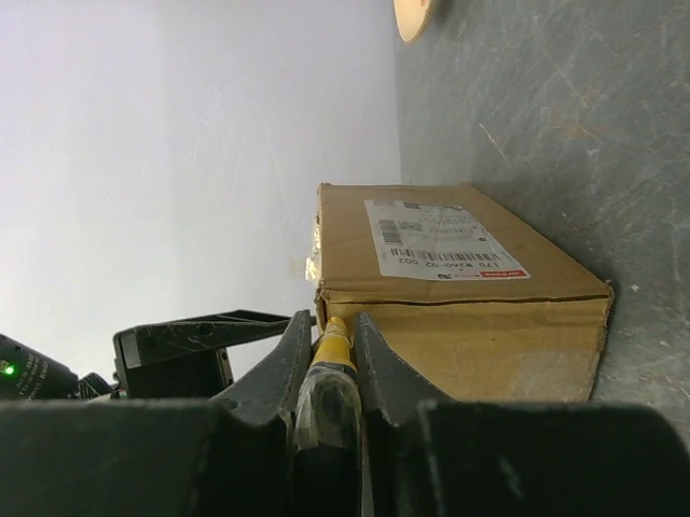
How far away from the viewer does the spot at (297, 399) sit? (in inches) 3.1 in
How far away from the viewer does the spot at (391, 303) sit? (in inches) 7.6 in
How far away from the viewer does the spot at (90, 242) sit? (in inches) 29.4 in
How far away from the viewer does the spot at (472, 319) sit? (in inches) 7.8 in
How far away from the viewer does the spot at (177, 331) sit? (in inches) 9.7 in
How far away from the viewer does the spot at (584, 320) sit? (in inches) 8.1 in
